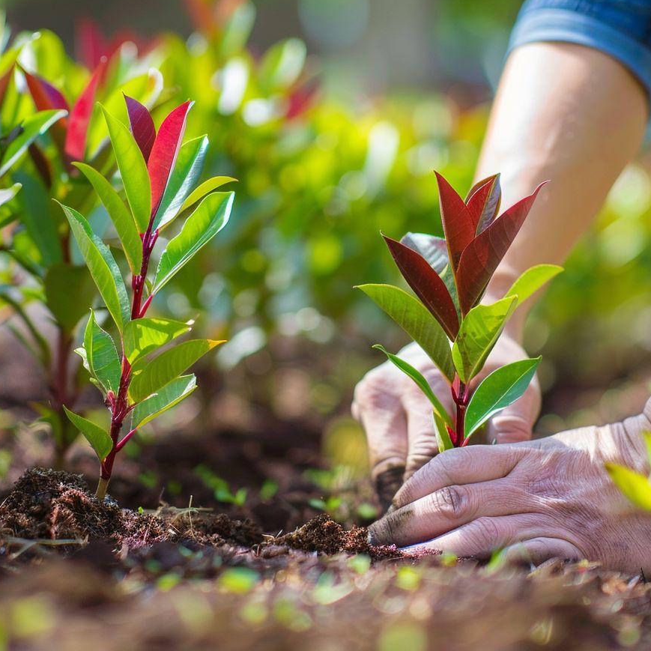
Q: How far are the newly planted sapling at pixel (129, 305) and the spot at pixel (132, 414) from each other?
[a] 186 mm [b] 45 mm [c] 72 mm [d] 116 mm
A: c
Q: how far apart the spot at pixel (70, 116) and the spot at pixel (328, 535)
[a] 709 mm [b] 1501 mm [c] 335 mm
A: c
Q: Distance of the newly planted sapling at pixel (129, 305) from the lens?
[a] 780 mm [b] 1375 mm [c] 443 mm
A: a
Q: What's the depth to the spot at pixel (328, 535)?
[a] 445 mm [b] 754 mm
A: b
Q: the spot at pixel (132, 414) further than 1000 mm from cam
[a] No [b] Yes
A: a
Q: I want to know how far the spot at pixel (399, 450) is from the camera.
[a] 189 mm [b] 517 mm [c] 313 mm [d] 855 mm
A: d
Q: Let me know the depth of the spot at pixel (70, 116).
[a] 1874 mm [b] 396 mm [c] 861 mm
A: c
